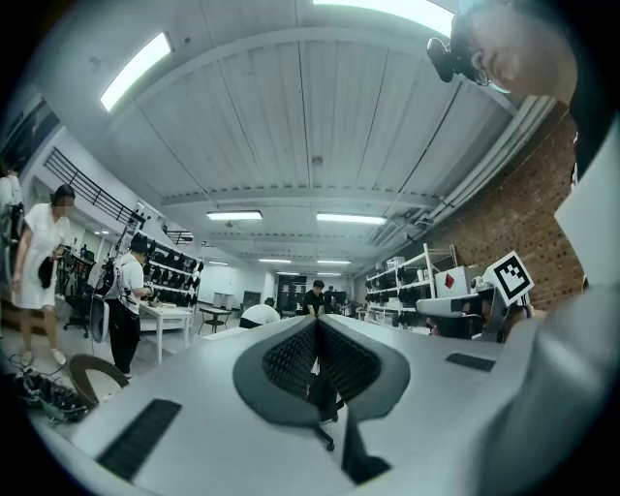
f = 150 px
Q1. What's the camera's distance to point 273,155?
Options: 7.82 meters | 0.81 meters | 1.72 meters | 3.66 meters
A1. 1.72 meters

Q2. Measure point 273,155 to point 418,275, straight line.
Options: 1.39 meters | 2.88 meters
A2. 2.88 meters

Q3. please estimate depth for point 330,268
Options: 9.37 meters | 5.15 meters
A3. 5.15 meters

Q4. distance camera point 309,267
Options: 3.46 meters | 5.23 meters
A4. 5.23 meters

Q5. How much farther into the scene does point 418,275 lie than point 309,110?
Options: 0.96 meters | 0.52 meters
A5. 0.96 meters

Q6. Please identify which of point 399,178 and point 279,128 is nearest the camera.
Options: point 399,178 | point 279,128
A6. point 279,128

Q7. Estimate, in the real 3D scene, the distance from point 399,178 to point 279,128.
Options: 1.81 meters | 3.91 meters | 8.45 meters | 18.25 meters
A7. 1.81 meters

